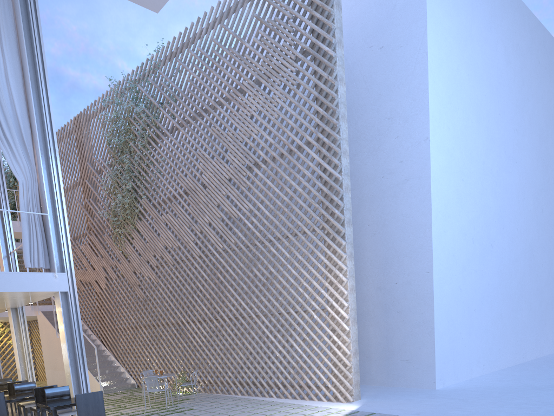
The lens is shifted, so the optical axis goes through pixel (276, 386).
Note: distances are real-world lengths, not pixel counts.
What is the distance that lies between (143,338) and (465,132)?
4.80 meters

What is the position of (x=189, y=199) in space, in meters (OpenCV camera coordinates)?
(-1.05, -2.24, 5.32)

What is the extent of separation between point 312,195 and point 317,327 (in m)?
2.12

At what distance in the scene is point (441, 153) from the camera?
4497mm

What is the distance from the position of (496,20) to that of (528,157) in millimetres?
1682

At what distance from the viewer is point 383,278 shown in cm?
495

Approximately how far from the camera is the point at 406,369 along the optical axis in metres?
4.91

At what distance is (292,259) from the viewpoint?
4.45 meters

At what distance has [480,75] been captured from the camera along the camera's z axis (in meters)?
4.98

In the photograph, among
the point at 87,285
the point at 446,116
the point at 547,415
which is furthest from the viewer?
the point at 87,285

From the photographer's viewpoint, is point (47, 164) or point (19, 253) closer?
point (47, 164)

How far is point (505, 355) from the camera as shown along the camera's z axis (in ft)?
19.3

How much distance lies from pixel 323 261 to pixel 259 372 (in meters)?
1.45

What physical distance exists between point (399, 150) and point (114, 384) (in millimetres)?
4807

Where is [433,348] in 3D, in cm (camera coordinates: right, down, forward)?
(163, -41, 464)

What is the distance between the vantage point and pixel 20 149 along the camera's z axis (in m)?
3.81

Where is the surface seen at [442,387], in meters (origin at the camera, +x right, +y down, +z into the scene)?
(1.78, 0.00, 4.78)

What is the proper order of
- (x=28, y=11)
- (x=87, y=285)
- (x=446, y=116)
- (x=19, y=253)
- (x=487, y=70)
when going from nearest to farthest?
1. (x=28, y=11)
2. (x=446, y=116)
3. (x=487, y=70)
4. (x=87, y=285)
5. (x=19, y=253)

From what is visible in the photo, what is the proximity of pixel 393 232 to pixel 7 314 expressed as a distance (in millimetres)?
6024

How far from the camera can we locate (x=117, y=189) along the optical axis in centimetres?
615

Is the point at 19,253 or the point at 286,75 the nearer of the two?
the point at 286,75

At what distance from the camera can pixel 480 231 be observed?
204 inches

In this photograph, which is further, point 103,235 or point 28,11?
point 103,235
